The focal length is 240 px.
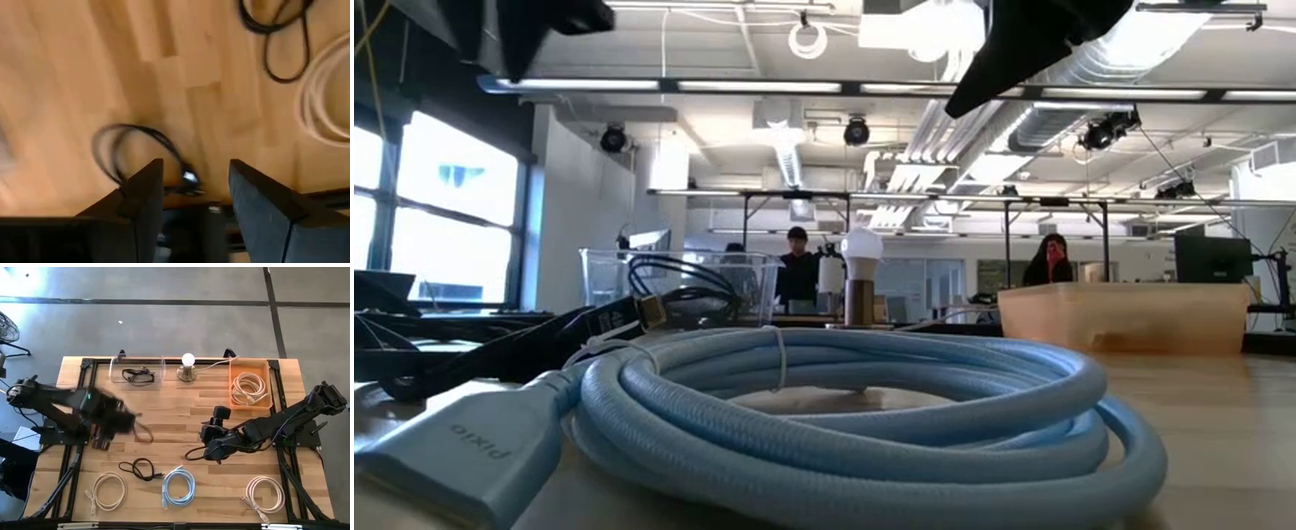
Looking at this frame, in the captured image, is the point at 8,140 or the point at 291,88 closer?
the point at 291,88

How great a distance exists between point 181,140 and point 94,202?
0.17 metres

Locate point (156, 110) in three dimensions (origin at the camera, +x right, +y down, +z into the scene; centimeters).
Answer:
(-2.3, -2.7, 30.5)

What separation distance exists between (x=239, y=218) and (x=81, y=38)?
0.27 metres

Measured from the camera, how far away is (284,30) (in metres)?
0.27

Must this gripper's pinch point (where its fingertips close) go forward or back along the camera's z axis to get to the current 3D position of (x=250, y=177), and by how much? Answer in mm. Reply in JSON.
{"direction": "back", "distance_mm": 24}

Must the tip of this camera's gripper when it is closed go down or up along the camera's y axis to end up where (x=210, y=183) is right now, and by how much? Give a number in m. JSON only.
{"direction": "down", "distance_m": 0.054}

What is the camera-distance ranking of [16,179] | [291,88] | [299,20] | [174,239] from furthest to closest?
[16,179] > [174,239] > [291,88] > [299,20]

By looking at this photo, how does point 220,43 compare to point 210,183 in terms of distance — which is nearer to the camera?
point 220,43

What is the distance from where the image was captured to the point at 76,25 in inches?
10.77

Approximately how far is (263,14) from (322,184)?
243mm

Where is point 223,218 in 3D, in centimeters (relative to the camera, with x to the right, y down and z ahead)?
(6.7, 12.2, 33.0)

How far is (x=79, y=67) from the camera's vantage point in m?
0.29

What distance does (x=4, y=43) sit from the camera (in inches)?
11.17

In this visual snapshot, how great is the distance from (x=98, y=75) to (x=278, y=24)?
0.22 m

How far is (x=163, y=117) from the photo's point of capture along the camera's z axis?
0.31 meters

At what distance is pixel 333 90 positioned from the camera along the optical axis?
286 millimetres

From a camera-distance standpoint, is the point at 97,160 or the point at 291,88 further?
the point at 97,160

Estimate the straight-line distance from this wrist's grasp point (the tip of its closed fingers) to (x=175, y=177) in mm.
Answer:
230

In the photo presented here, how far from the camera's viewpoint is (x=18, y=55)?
0.29 meters

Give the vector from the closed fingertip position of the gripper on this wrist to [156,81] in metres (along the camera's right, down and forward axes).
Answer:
(-0.034, -0.081, 0.182)

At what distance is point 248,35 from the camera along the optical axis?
0.27 metres

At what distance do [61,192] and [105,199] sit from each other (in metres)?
0.33

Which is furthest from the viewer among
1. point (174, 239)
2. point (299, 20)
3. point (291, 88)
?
point (174, 239)

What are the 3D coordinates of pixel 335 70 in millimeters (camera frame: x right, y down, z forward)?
(191, -72, 277)

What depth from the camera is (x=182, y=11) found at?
263 mm

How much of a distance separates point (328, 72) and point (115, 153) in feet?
0.94
